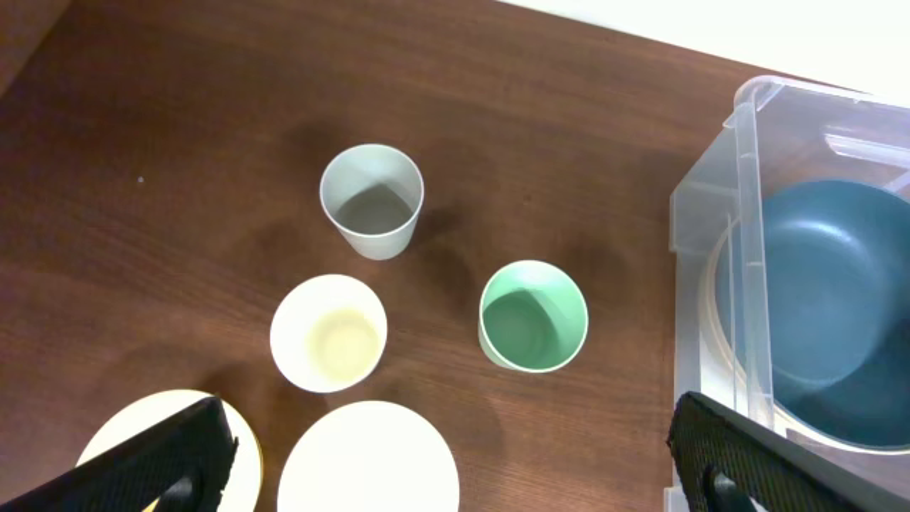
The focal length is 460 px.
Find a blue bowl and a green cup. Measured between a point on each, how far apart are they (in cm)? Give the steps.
Blue bowl: pixel (835, 221), depth ≈ 41.1 cm
Green cup: pixel (532, 299), depth ≈ 38.6 cm
Difference in the image plane ≈ 28.6 cm
Depth difference = 41.1 - 38.6 = 2.5 cm
Distance = sqrt(difference in the image plane^2 + depth difference^2) = sqrt(28.6^2 + 2.5^2) = 28.7 cm
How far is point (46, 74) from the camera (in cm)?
45.9
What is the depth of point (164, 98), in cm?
45.9
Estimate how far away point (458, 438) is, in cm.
36.8
